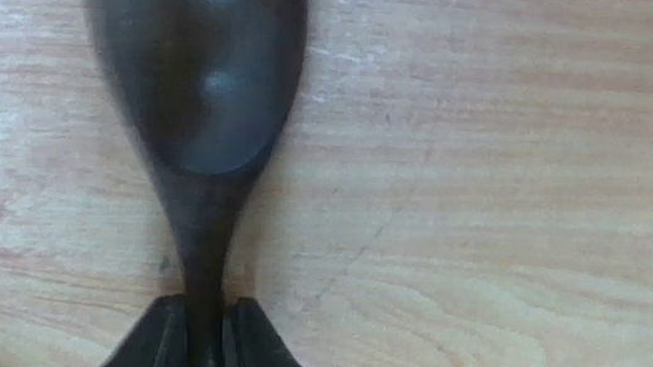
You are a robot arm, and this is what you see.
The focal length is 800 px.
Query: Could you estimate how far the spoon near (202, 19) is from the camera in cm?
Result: 11.8 cm
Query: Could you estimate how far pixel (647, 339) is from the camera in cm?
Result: 16.8 cm
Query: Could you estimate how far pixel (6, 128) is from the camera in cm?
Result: 12.8 cm
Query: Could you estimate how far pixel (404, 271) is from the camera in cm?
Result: 15.2 cm
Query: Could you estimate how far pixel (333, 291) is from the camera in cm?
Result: 15.2 cm
